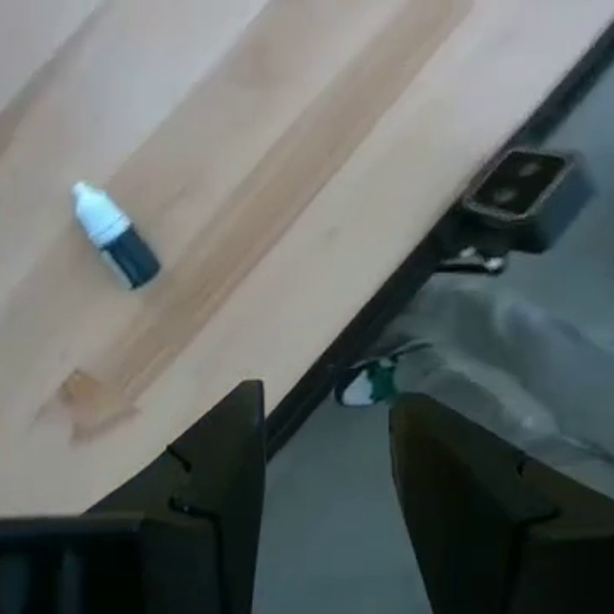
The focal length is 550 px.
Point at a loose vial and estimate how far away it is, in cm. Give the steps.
Location: (116, 239)
Opposite edges: (73, 186), (151, 277)
Size in the image = √((151 − 73)² + (277 − 186)²) = 120 px
Real size ≈ 4.8 cm
Depth = focal length × real size / size in the image = 550 × 4.8 / 120 = 22.0 cm
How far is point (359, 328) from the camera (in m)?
0.31
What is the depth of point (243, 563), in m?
0.07
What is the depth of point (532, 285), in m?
1.51
